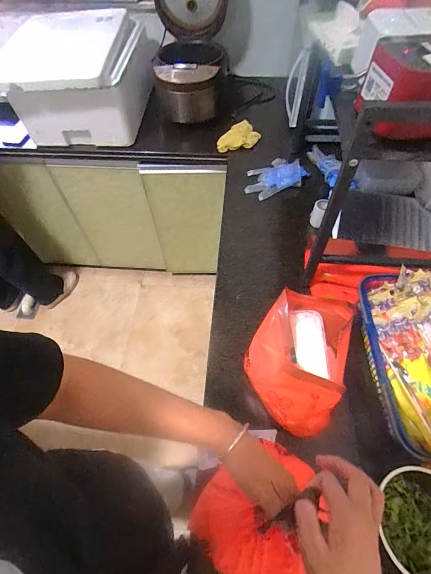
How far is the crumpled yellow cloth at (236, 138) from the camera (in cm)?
105.9
